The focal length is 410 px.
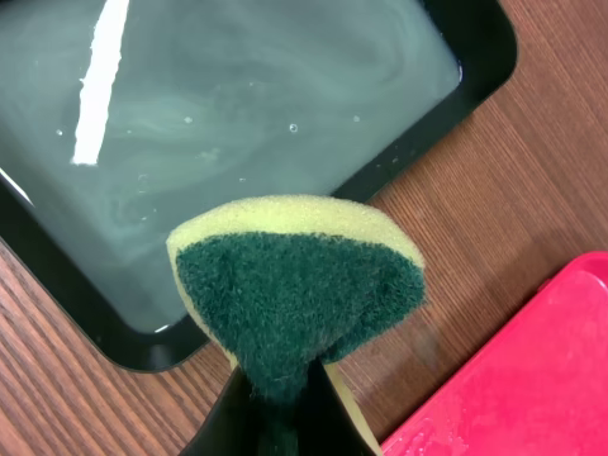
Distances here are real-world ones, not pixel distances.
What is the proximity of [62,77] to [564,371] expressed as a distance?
0.359m

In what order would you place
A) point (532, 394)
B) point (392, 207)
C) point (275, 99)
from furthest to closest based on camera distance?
point (532, 394)
point (392, 207)
point (275, 99)

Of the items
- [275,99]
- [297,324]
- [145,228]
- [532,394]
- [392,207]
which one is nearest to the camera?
[297,324]

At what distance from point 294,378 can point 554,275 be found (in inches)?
11.03

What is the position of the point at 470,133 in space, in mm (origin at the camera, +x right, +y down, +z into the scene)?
(109, -62, 276)

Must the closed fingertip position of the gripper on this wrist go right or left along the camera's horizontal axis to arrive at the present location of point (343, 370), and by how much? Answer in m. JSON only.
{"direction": "right", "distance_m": 0.029}

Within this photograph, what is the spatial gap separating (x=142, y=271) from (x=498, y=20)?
0.235 meters

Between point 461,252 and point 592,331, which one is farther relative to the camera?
point 592,331

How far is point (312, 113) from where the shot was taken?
0.234 meters

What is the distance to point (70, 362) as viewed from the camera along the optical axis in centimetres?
19.1

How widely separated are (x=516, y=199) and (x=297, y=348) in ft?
0.845

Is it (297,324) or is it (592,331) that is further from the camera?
(592,331)

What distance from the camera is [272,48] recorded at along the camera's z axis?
228mm

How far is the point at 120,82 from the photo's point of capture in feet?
0.658

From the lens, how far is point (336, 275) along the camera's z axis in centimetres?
7.7

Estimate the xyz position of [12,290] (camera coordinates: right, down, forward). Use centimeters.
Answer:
(-13.7, 2.9, 18.4)

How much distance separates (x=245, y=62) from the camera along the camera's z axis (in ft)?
0.730

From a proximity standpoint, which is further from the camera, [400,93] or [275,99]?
[400,93]

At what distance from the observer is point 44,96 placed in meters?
0.189

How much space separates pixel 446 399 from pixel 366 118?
180 millimetres

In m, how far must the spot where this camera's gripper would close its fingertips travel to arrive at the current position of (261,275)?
0.032

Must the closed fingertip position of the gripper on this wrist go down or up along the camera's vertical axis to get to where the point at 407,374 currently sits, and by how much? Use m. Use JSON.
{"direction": "down", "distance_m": 0.055}

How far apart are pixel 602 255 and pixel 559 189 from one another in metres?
0.054

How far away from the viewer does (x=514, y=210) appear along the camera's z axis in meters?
0.286

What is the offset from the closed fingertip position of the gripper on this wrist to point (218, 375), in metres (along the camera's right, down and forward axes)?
(-0.039, 0.044, 0.120)

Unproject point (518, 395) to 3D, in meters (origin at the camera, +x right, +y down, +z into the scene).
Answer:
(0.143, 0.112, 0.280)

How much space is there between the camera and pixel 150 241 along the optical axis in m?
0.203
